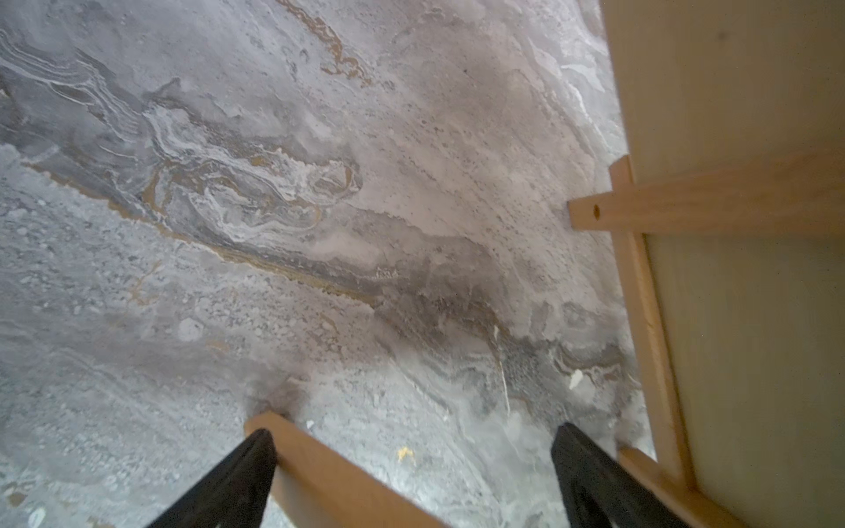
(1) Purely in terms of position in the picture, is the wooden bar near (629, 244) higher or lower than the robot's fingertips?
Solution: higher
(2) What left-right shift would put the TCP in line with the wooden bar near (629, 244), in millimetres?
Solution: right by 101 mm
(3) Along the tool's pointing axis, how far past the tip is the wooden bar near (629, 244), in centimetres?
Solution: about 6.6 cm
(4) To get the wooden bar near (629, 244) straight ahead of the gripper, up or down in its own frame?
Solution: up
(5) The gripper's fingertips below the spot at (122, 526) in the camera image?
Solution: no
